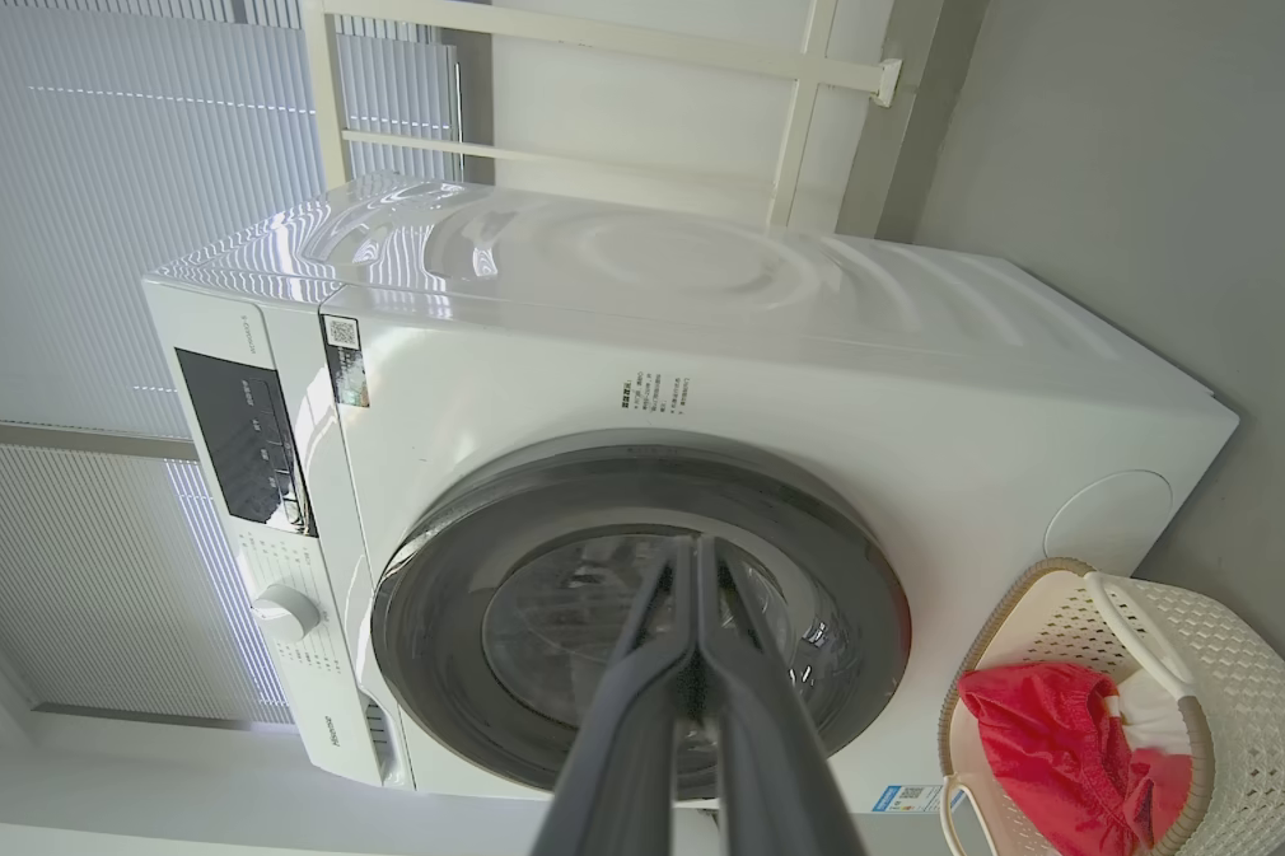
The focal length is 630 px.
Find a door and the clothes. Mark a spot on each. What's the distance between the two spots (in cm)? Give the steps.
Door: pixel (435, 607), depth ≈ 50.7 cm
Clothes: pixel (1047, 748), depth ≈ 50.0 cm
Offset in the image plane ≈ 51.3 cm
Depth offset = 50.7 − 50.0 = 0.7 cm
Straight-line distance = √(offset in the image plane² + depth offset²) = √(51.3² + 0.7²) = 51.3 cm
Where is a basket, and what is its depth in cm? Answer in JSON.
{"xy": [1264, 724], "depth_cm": 33.9}
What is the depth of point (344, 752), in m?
0.686
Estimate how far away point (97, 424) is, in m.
1.448
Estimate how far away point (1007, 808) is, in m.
0.550
